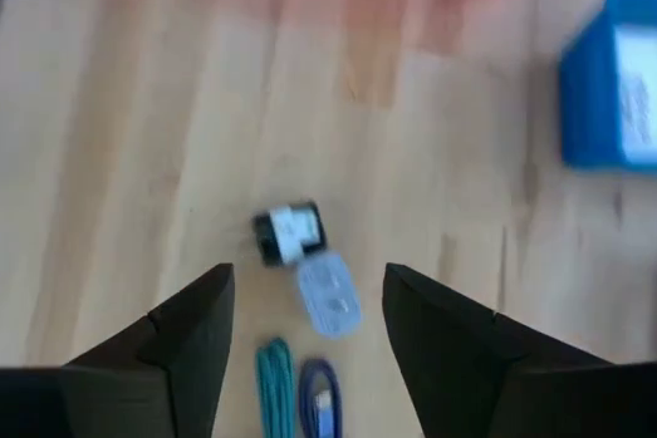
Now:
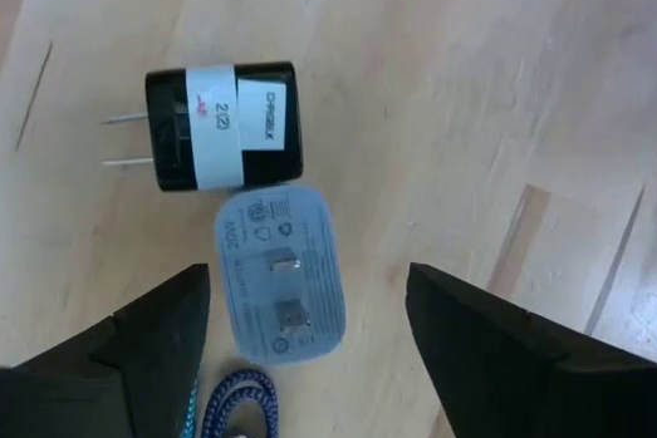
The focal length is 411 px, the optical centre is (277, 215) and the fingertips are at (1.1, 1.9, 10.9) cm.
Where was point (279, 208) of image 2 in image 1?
[322, 266]
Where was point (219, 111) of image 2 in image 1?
[287, 227]
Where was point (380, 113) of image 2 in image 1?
[358, 211]
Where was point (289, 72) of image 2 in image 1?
[313, 204]
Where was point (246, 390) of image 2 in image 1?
[318, 368]
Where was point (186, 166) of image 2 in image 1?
[277, 254]
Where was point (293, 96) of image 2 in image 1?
[317, 214]
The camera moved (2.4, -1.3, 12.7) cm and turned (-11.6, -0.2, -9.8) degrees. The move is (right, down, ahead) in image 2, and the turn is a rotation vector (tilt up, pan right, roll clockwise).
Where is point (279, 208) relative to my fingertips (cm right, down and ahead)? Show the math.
Same point in image 1: (322, 266)
Lens distortion: small
Without the rotation = (322, 266) rotated by (11.6, 0.2, 9.8) degrees = (321, 190)
Shift in x = 321 − 279 = 42 px
Pixels from centre = 321 − 277 = 44 px
Depth = (focal length × move right − pixels from centre × move ahead) / shift = (411 × 2.4 − 44 × 12.7) / 42 = (986.4 − 558.8) / 42 = 427.6 / 42 = 10.2 cm
Right of the camera = (x − centre x) × depth / focal length = (279 − 277) × 10.2 / 411 = 0.0 cm
Down from the camera = (y − centre y) × depth / focal length = (208 − 215) × 10.2 / 411 = -0.2 cm
From the fingertips = (right, down, depth) − fingertips = (0.0, -0.2, 10.2) − (1.1, 1.9, 10.9) = (-1.1, -2.1, -0.7) cm
Would the fingertips close on that exact spot? no
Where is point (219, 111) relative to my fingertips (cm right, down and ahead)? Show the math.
Same point in image 1: (287, 227)
Lens distortion: small
Without the rotation = (287, 227) rotated by (11.6, 0.2, 9.8) degrees = (294, 145)
Shift in x = 294 − 219 = 75 px
Pixels from centre = 294 − 277 = 17 px
Depth = (focal length × move right − pixels from centre × move ahead) / shift = (411 × 2.4 − 17 × 12.7) / 75 = (986.4 − 215.9) / 75 = 770.5 / 75 = 10.3 cm
Right of the camera = (x − centre x) × depth / focal length = (219 − 277) × 10.3 / 411 = -1.5 cm
Down from the camera = (y − centre y) × depth / focal length = (111 − 215) × 10.3 / 411 = -2.6 cm
From the fingertips = (right, down, depth) − fingertips = (-1.5, -2.6, 10.3) − (1.1, 1.9, 10.9) = (-2.6, -4.5, -0.6) cm
Would the fingertips close on that exact spot? no
